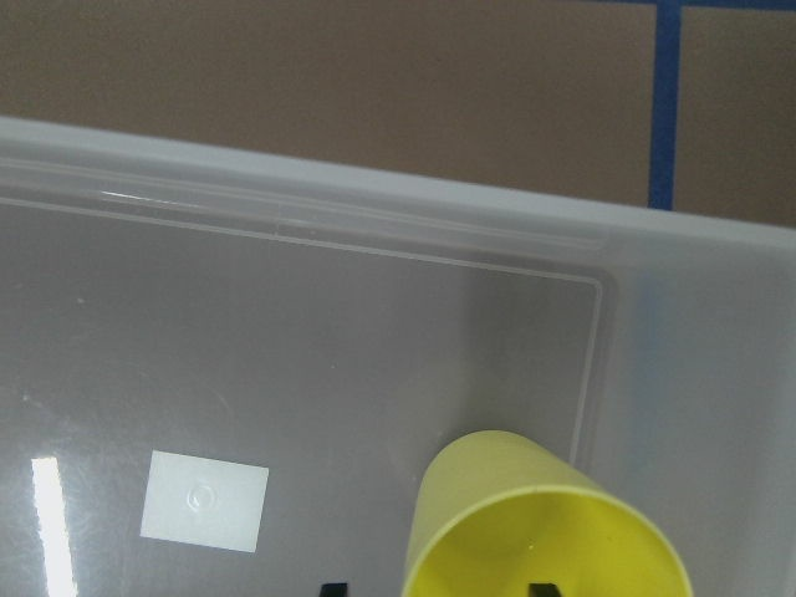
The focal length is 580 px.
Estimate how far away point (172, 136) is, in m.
0.212
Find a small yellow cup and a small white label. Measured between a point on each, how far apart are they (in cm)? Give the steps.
Small yellow cup: at (510, 521), depth ≈ 22.2 cm
Small white label: at (203, 500), depth ≈ 22.4 cm
Gap across the image ≈ 11.9 cm
Depth gap = 22.4 - 22.2 = 0.2 cm
Total distance = √(gap across the image² + depth gap²) = √(11.9² + 0.2²) = 11.9 cm
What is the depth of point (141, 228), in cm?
21.3
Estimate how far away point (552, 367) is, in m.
0.227
